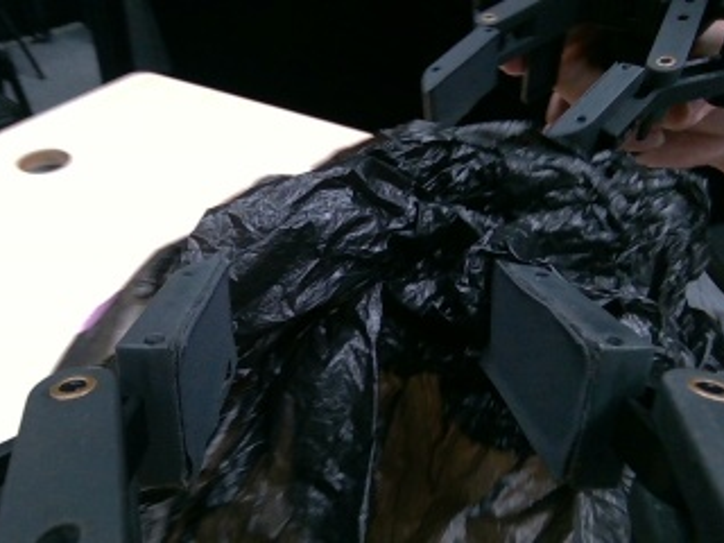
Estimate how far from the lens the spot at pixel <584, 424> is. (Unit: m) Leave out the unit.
0.079

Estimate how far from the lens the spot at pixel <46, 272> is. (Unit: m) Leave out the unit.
0.358

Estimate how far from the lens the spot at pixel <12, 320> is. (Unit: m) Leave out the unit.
0.320

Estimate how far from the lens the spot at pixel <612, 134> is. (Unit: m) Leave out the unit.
0.153

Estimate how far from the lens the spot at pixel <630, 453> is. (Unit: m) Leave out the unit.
0.075

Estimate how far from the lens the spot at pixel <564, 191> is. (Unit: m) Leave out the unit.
0.134

